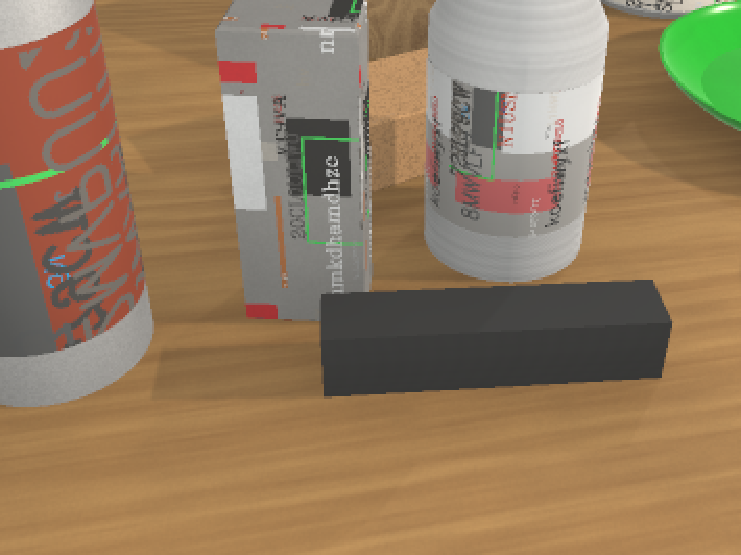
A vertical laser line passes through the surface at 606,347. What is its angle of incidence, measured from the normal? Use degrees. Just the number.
90

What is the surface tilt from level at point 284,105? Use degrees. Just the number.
90

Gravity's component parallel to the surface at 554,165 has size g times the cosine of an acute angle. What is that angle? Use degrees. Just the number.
0

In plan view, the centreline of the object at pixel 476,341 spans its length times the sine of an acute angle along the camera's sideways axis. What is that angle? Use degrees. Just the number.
89

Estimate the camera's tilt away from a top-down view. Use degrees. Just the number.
52

